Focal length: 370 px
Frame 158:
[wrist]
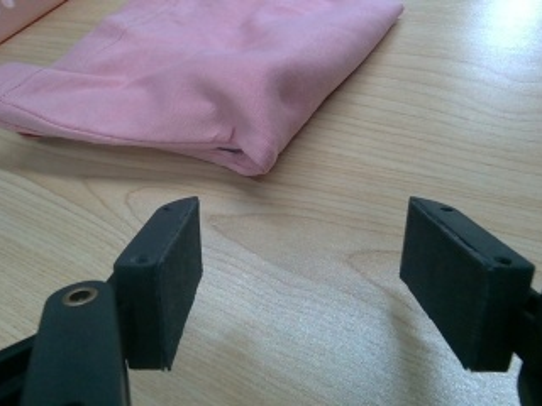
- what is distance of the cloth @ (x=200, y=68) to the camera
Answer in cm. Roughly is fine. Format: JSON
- {"value_cm": 15}
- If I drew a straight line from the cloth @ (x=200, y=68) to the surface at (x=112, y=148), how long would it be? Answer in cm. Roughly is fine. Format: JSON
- {"value_cm": 7}
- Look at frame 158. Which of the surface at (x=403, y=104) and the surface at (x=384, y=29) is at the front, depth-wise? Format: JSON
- {"value": "surface at (x=403, y=104)"}
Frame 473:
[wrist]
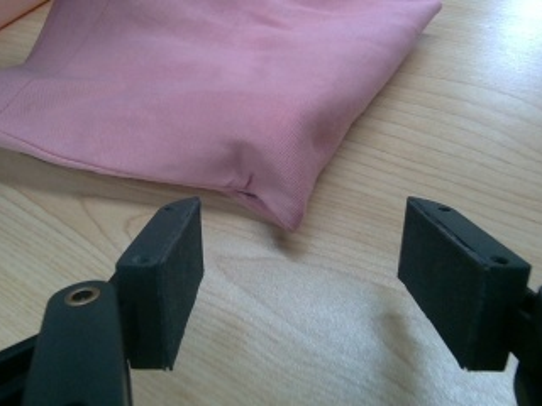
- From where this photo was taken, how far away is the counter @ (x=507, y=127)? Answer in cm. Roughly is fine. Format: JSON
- {"value_cm": 16}
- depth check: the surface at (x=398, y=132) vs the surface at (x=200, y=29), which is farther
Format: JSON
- {"value": "surface at (x=200, y=29)"}
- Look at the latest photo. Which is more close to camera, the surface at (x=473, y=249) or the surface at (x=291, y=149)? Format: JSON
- {"value": "surface at (x=473, y=249)"}
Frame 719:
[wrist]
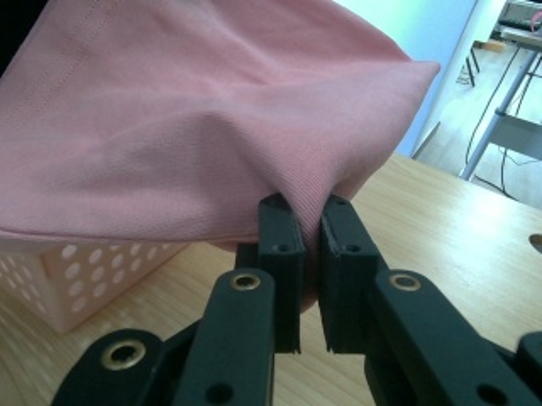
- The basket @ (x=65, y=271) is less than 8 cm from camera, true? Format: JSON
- {"value": false}
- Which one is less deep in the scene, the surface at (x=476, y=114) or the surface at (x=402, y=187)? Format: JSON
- {"value": "surface at (x=402, y=187)"}
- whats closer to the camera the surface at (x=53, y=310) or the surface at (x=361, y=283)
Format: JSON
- {"value": "surface at (x=361, y=283)"}
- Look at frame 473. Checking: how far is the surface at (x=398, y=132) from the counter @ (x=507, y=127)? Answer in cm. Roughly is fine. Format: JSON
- {"value_cm": 5}
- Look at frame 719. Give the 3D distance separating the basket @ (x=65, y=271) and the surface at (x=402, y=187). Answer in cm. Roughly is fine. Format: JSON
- {"value_cm": 38}
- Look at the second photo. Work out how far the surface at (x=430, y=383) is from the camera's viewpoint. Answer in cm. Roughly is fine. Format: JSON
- {"value_cm": 10}
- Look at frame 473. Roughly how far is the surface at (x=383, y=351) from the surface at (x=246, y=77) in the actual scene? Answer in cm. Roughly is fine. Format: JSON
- {"value_cm": 12}
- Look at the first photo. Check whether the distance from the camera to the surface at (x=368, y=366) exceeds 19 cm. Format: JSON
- {"value": false}
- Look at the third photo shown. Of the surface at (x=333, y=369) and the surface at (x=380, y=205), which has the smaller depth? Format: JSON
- {"value": "surface at (x=333, y=369)"}
